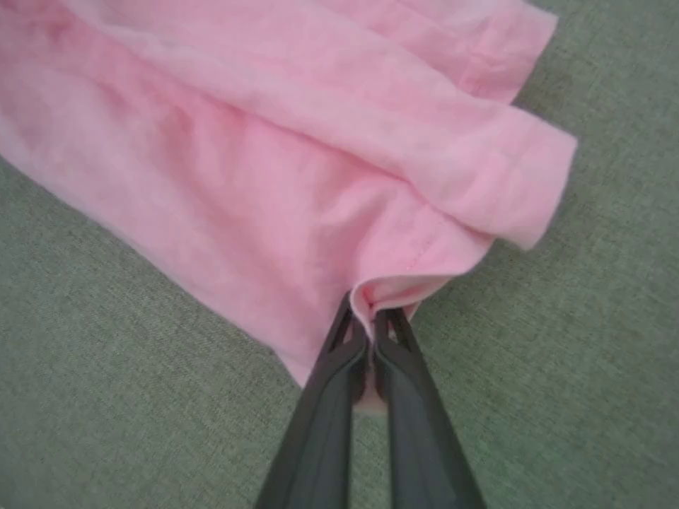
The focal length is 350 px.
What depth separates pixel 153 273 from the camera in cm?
14.1

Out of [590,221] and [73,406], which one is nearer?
[590,221]

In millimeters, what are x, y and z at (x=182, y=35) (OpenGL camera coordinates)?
(-61, 85, -138)

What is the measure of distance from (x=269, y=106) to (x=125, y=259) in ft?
0.275

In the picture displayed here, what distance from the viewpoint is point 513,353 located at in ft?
0.372

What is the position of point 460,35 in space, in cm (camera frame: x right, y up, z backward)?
(4.1, 7.4, -11.3)

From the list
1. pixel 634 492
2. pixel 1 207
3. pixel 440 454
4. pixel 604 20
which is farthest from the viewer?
pixel 1 207

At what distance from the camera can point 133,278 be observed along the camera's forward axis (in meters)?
0.143

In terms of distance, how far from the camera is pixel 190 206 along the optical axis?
125 millimetres

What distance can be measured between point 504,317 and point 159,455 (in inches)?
5.33

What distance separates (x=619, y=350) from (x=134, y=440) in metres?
0.178

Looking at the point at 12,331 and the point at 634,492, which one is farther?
the point at 12,331

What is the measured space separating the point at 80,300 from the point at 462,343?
0.150 metres

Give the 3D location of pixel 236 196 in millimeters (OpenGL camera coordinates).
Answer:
(-36, 20, -126)

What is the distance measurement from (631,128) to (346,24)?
0.114 meters

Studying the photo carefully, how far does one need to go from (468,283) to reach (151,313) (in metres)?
0.119

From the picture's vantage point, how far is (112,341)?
0.466 feet

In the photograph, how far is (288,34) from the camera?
12.5cm

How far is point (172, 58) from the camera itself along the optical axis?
0.130 meters

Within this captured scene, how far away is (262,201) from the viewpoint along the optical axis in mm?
123

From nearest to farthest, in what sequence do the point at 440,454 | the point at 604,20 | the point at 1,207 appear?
the point at 440,454 → the point at 604,20 → the point at 1,207

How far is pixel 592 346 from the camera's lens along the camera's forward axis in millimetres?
110

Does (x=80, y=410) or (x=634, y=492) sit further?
(x=80, y=410)
